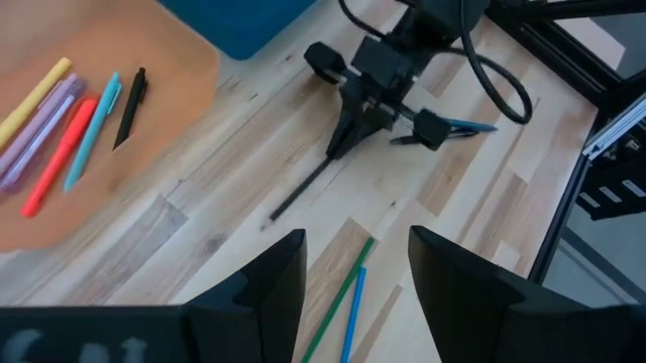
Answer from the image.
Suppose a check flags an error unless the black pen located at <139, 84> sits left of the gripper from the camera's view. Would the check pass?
yes
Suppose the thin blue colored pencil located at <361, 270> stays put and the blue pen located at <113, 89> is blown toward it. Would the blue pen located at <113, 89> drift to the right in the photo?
yes
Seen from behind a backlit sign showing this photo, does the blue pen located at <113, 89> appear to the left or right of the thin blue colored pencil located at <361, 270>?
right
